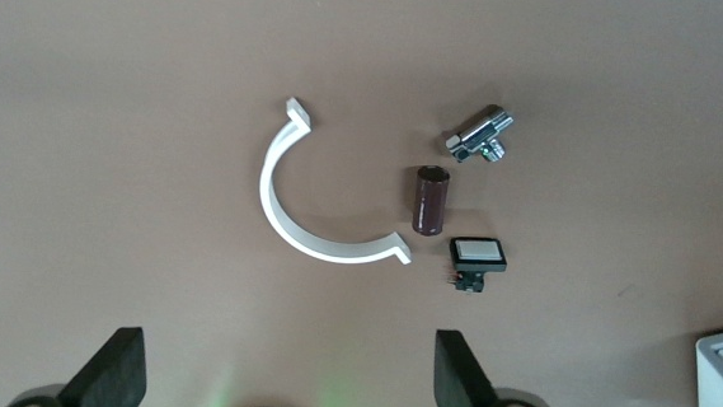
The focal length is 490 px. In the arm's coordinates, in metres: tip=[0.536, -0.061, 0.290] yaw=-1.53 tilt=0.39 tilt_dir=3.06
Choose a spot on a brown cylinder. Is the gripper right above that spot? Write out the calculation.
Brown cylinder: at (433, 178)
Spot straight below the gripper: (324, 85)
Gap right in the picture: about 0.098 m
Gap up in the picture: about -0.081 m
Picture right, in the arm's axes = (cos(yaw), sin(yaw)) = (cos(-1.53), sin(-1.53)) = (0.041, -0.999)
Picture up, in the arm's axes = (-sin(yaw), cos(yaw)) = (0.999, 0.041)
Move = gap right * picture right + gap up * picture up = 0.098 * (0.041, -0.999) + (-0.081) * (0.999, 0.041) = (-0.077, -0.101) m
Goal = tip + move = (0.536, -0.061) + (-0.077, -0.101) = (0.459, -0.162) m
Length of the move = sqrt((-0.077)^2 + (-0.101)^2) = 0.127 m
Lined up (within 0.02 m)? 0.127 >= 0.02, so no
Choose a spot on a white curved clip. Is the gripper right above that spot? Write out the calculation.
White curved clip: at (306, 242)
Spot straight below the gripper: (324, 85)
Gap right in the picture: about -0.020 m
Gap up in the picture: about -0.159 m
Picture right, in the arm's axes = (cos(yaw), sin(yaw)) = (cos(-1.53), sin(-1.53)) = (0.041, -0.999)
Picture up, in the arm's axes = (-sin(yaw), cos(yaw)) = (0.999, 0.041)
Move = gap right * picture right + gap up * picture up = -0.020 * (0.041, -0.999) + (-0.159) * (0.999, 0.041) = (-0.160, 0.013) m
Goal = tip + move = (0.536, -0.061) + (-0.160, 0.013) = (0.376, -0.048) m
Length of the move = sqrt((-0.160)^2 + 0.013^2) = 0.161 m
Lined up (within 0.02 m)? 0.161 >= 0.02, so no
